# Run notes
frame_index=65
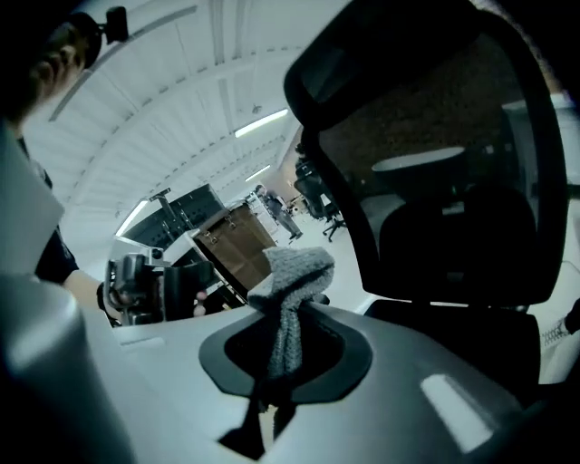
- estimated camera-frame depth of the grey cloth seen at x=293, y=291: 3.7 in
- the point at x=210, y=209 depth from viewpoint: 56.3 in
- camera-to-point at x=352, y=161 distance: 10.3 in
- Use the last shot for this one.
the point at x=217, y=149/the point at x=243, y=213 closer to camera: the point at x=243, y=213
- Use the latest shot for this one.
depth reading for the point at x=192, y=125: 64.0 in
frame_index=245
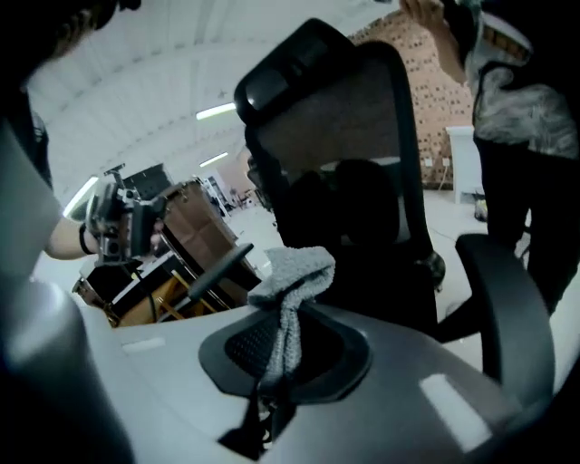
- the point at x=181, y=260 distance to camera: 26.7 in
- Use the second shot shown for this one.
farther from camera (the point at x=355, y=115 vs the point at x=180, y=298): the point at x=180, y=298
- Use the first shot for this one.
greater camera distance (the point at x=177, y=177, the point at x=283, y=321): the point at x=177, y=177
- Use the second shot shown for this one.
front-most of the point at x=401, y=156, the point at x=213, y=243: the point at x=401, y=156
